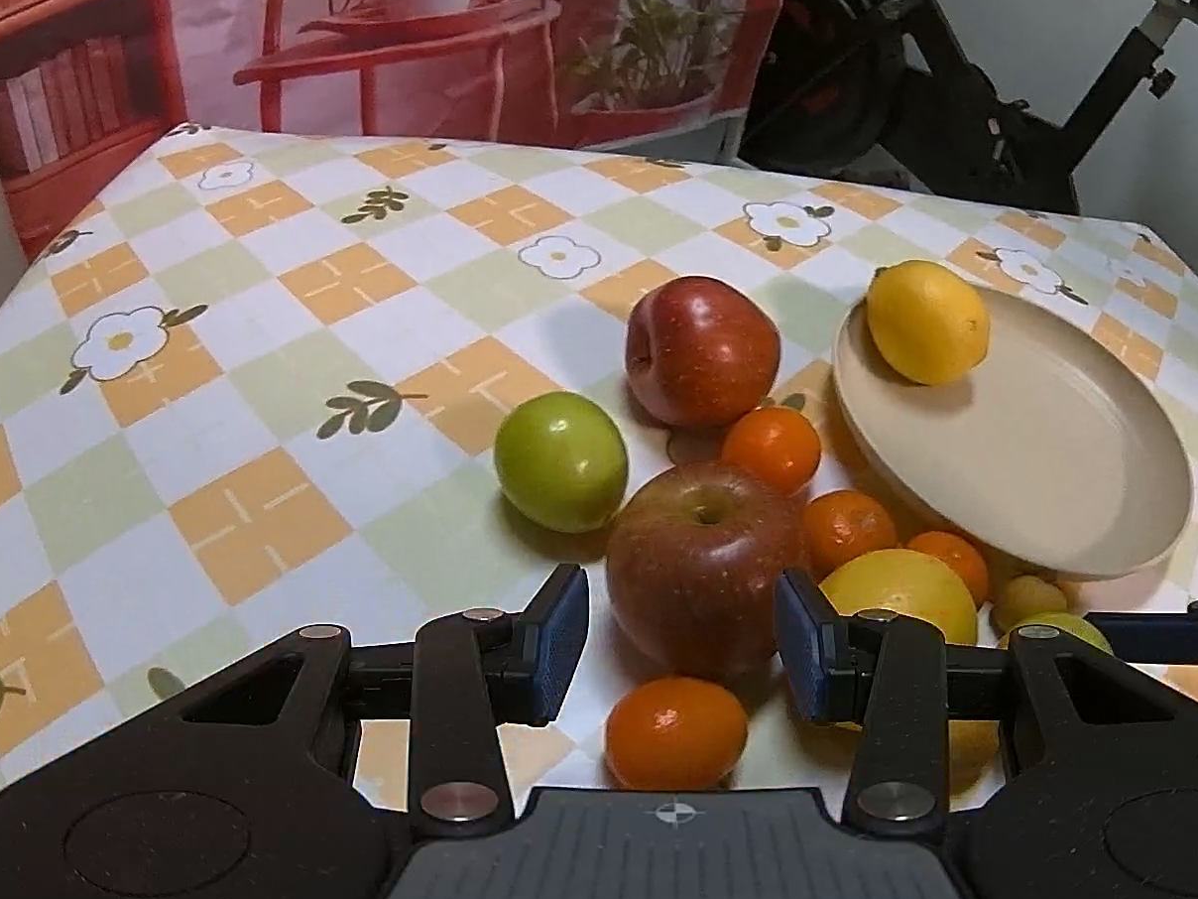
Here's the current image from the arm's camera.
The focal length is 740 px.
**Question:** Suppose each object is pasted where the other one was. Is the red apple at pixel x=700, y=348 now to the right or left of the yellow lemon at pixel x=926, y=313?
**Answer:** right

**Question:** Suppose the robot picks up the red apple at pixel x=700, y=348, then the yellow lemon at pixel x=926, y=313. Which way does its hand move between the picks, left or right?
**Answer:** right

**Question:** Does a tool sliding straight from the green fruit at pixel x=556, y=447 to the exercise bike at pixel x=838, y=88 move toward the image's right edge?
**Answer:** yes

**Question:** Does the exercise bike at pixel x=838, y=88 come before or after the image centre in a left-to-right scan?
**Answer:** after

